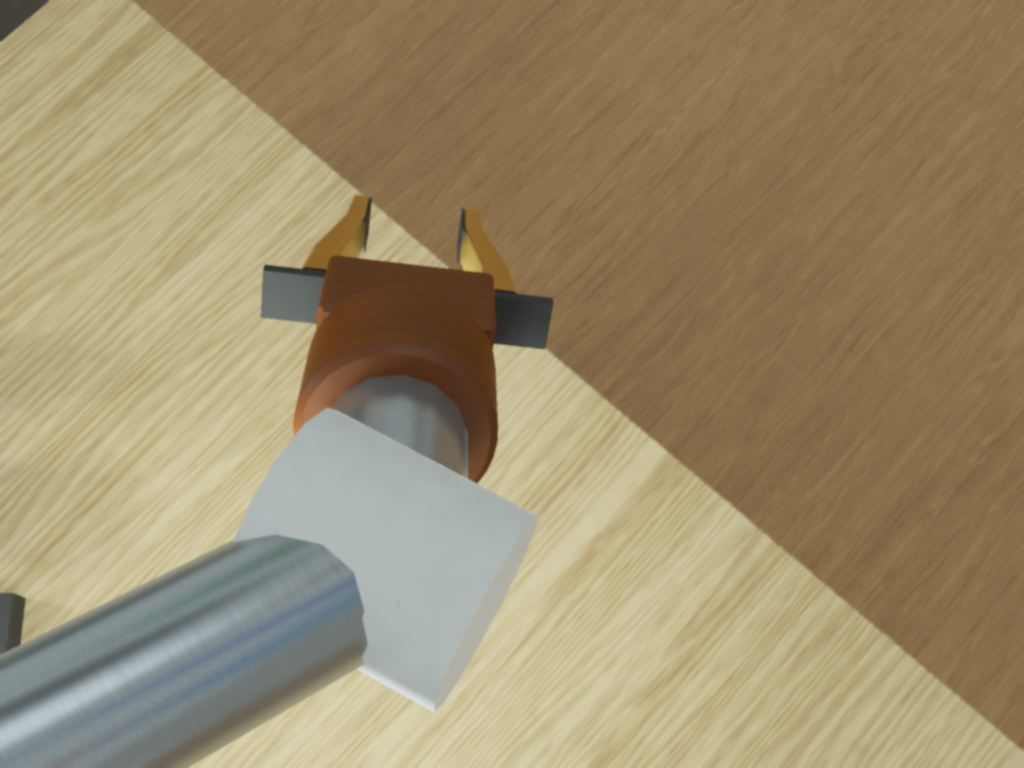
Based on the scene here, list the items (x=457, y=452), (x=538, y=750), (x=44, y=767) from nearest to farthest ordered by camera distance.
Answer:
(x=44, y=767)
(x=457, y=452)
(x=538, y=750)

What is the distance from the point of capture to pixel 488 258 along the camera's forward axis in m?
0.577

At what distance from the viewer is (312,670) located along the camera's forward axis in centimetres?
35.5

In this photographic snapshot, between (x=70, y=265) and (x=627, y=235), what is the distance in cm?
93.8

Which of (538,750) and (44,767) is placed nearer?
(44,767)

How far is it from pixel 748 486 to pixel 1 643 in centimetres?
101.8

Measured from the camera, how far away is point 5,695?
0.318 m

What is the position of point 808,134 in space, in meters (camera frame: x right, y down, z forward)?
(0.420, -0.353, 1.766)

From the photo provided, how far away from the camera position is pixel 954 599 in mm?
1561

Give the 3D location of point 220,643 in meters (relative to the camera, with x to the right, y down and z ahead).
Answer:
(-0.079, 0.070, 0.338)

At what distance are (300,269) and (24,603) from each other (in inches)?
17.25

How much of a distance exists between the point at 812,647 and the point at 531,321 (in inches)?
15.83

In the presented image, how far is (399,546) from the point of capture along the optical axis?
36.0 centimetres

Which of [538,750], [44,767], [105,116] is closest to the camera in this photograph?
[44,767]

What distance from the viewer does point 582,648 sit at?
83.6 cm

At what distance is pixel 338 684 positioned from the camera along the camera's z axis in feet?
2.723

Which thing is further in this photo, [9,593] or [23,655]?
[9,593]

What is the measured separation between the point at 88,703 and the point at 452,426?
157 millimetres

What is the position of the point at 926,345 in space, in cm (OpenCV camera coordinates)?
(55.3, -5.1, 166.6)

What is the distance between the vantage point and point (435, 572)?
14.08 inches

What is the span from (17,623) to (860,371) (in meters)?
1.156

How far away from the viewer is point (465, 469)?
42.7cm
